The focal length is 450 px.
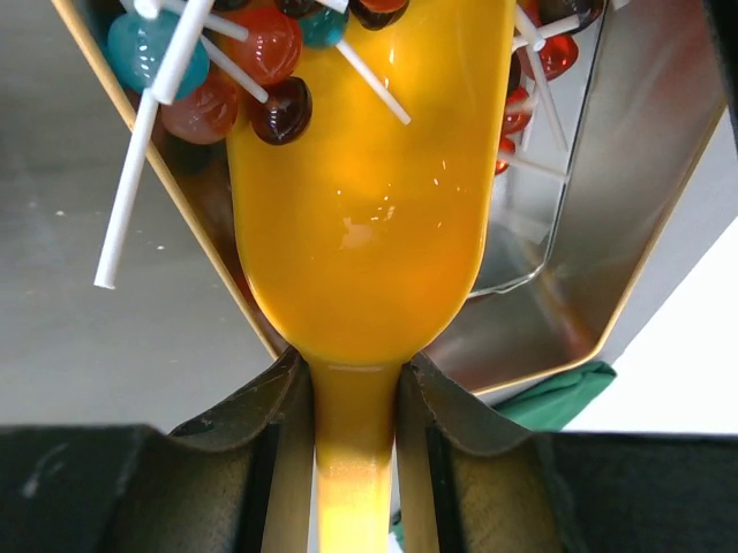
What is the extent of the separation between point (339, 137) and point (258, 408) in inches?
2.76

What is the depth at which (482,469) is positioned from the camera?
0.044m

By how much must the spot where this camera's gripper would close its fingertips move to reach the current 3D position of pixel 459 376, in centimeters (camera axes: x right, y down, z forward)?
(4.5, 2.4, 5.7)

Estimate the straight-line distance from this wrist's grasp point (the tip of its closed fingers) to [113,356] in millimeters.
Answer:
91

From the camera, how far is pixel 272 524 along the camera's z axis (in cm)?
6.8

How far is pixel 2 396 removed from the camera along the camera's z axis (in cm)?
15.2

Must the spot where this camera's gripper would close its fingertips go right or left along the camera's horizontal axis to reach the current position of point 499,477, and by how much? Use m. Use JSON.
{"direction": "right", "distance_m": 0.017}

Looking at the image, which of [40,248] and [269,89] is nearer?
[269,89]

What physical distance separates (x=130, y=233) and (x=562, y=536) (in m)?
0.138

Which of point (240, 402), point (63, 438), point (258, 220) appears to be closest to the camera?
point (63, 438)

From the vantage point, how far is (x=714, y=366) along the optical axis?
0.468 meters

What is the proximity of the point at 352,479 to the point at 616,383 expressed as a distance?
1.844 ft

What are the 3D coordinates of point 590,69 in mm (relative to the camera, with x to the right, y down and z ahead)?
(88, -84, 178)

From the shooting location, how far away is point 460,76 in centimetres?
10.3

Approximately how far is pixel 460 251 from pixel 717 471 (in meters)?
0.083

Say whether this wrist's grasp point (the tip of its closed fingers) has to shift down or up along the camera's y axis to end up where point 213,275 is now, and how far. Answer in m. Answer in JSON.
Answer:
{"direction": "up", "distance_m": 0.022}

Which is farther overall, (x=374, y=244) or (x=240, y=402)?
(x=374, y=244)

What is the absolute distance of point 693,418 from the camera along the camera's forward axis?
0.499 meters

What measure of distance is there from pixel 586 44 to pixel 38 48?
0.569 feet

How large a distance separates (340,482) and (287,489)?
0.041 metres

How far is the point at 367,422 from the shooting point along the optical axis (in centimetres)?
11.3

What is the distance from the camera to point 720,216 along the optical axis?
0.391 m

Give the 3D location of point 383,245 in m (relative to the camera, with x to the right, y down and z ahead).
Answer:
(0.004, -0.009, 0.117)

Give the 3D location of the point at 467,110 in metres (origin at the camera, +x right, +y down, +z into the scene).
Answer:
(0.023, -0.040, 0.105)

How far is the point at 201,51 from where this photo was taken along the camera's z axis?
87 mm

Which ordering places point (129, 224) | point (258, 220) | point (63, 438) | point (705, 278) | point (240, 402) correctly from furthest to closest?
point (705, 278) → point (129, 224) → point (258, 220) → point (240, 402) → point (63, 438)

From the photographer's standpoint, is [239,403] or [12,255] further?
[12,255]
